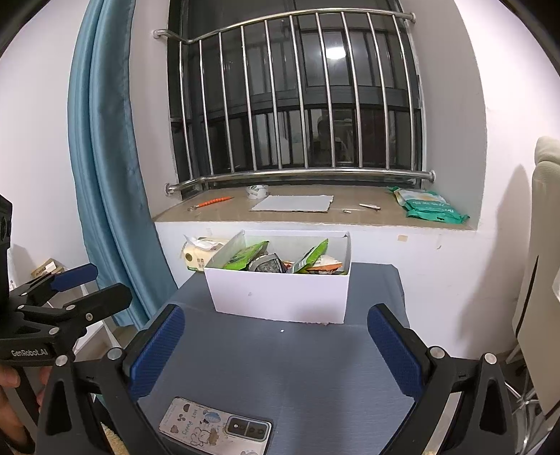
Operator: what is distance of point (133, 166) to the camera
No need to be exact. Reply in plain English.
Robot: Somewhere near 26 inches.
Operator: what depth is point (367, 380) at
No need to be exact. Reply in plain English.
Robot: About 11 inches from the camera.
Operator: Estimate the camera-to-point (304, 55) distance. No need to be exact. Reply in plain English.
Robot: I'd estimate 34 inches.
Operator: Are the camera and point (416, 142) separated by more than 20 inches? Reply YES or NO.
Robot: YES
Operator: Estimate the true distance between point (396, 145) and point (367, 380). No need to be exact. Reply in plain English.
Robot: Straight line: 40 inches.
